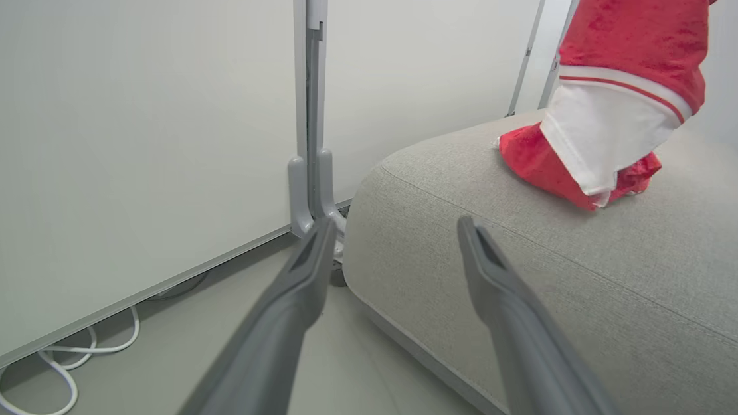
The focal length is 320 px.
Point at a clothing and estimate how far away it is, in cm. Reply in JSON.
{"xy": [633, 40], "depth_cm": 30.1}
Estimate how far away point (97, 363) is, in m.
0.489
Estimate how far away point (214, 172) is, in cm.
55.5
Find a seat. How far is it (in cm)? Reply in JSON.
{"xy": [612, 291], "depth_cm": 29.8}
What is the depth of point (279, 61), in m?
0.571
